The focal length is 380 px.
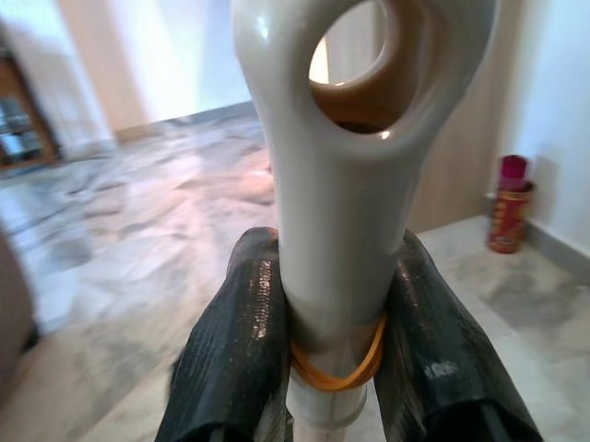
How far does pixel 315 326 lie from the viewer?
0.067 meters

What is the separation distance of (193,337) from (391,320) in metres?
0.037

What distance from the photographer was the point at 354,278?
0.199ft

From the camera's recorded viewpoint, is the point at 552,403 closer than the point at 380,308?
No

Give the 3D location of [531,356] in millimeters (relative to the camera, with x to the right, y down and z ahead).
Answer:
(567, 340, 916)

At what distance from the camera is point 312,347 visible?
0.228 feet

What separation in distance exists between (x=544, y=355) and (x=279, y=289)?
3.567 feet

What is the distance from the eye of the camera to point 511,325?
0.977 m

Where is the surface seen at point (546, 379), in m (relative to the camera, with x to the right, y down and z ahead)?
(0.578, 0.381, 0.879)

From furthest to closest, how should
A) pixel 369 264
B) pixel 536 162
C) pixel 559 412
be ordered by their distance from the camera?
pixel 536 162 > pixel 559 412 > pixel 369 264

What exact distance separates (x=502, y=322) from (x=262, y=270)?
3.599ft

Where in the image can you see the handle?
[337, 212]

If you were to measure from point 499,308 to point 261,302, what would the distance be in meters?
1.128

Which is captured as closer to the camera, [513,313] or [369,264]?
[369,264]

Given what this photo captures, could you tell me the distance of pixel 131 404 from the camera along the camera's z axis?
931mm

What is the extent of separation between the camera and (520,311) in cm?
100.5

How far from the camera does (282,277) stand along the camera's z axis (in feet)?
0.221

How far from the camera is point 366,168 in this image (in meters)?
0.063
